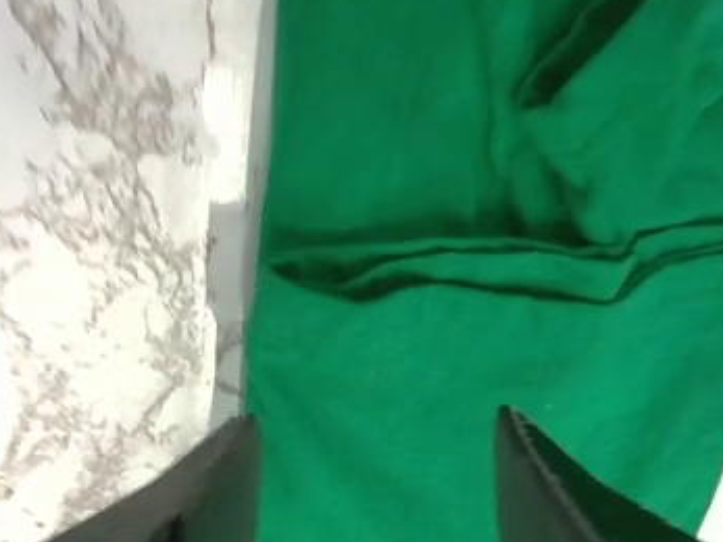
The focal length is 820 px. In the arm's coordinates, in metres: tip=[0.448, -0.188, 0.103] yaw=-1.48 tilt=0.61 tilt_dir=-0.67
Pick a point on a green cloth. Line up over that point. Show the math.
Green cloth: pixel (576, 48)
Spot straight below the gripper: (254, 287)
Error right in the picture ≈ 0.087 m
Error up in the picture ≈ 0.053 m
Picture right, in the arm's axes = (cos(yaw), sin(yaw)) = (cos(-1.48), sin(-1.48)) = (0.091, -0.996)
Picture up, in the arm's axes = (-sin(yaw), cos(yaw)) = (0.996, 0.091)
Move = error right * picture right + error up * picture up = 0.087 * (0.091, -0.996) + 0.053 * (0.996, 0.091) = (0.061, -0.082) m
Goal = tip + move = (0.448, -0.188) + (0.061, -0.082) = (0.509, -0.270) m
Length of the move = sqrt(0.061^2 + (-0.082)^2) = 0.102 m
Lined up already (within 0.02 m)? 0.102 >= 0.02, so no
